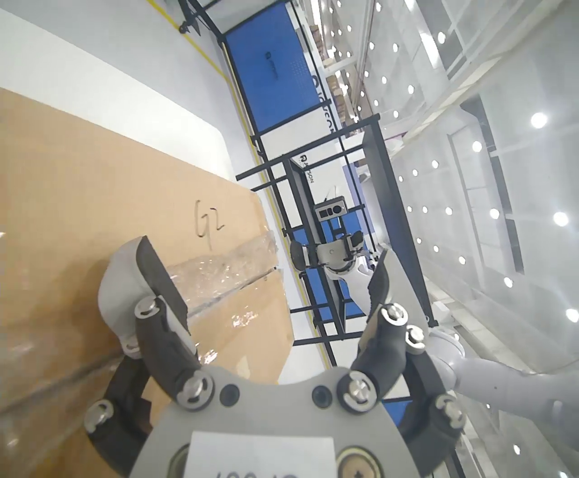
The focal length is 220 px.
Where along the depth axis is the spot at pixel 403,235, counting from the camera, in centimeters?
Approx. 79.4 cm

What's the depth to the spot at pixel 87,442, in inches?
Approx. 2.9 in

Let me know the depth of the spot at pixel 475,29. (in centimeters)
Approx. 298.1 cm

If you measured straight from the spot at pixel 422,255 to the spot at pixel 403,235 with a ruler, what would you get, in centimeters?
Approx. 601.9 cm

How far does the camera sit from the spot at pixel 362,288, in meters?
Approx. 0.503 m

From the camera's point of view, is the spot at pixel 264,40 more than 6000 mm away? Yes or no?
No

